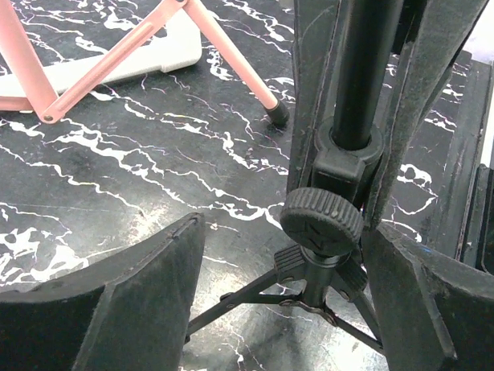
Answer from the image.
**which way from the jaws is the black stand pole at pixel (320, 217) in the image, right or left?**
right

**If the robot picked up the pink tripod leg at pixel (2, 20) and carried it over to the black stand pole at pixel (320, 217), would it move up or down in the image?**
down

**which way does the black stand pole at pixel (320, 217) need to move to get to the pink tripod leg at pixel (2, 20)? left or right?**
left

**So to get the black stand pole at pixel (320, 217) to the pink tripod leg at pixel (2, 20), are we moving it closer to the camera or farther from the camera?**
farther

